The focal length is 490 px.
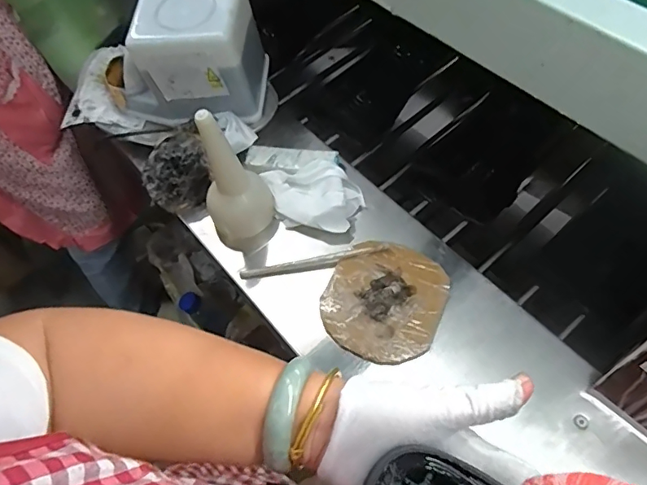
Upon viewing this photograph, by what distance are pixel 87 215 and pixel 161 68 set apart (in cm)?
47.7

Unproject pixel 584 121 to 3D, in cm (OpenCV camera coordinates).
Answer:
(21.0, -9.7, 39.3)

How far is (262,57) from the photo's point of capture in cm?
81.6

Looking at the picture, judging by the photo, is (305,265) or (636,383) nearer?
(636,383)

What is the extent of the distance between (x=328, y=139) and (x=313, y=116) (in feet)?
0.21

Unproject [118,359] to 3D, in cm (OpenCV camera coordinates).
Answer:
(-12.3, 7.0, 29.3)

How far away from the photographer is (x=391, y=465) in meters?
0.26

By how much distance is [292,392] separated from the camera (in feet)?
0.96

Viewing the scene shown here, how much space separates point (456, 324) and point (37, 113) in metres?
0.83

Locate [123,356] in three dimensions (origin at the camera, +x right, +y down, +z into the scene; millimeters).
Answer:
(-120, 69, 294)

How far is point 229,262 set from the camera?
2.742 ft

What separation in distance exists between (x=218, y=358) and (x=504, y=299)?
42.1 centimetres

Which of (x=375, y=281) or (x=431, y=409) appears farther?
(x=375, y=281)

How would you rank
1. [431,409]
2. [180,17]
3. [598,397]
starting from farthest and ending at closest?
[180,17]
[598,397]
[431,409]

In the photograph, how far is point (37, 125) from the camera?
0.92 meters

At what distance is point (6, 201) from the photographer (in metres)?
0.94

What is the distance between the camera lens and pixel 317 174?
694 mm

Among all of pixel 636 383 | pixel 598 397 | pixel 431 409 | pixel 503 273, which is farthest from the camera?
pixel 503 273

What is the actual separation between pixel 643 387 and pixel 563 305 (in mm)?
179

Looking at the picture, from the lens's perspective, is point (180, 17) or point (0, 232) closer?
point (180, 17)

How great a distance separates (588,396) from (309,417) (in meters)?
0.41

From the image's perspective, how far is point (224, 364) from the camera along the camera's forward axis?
302 millimetres

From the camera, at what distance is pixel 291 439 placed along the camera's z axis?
0.934 feet
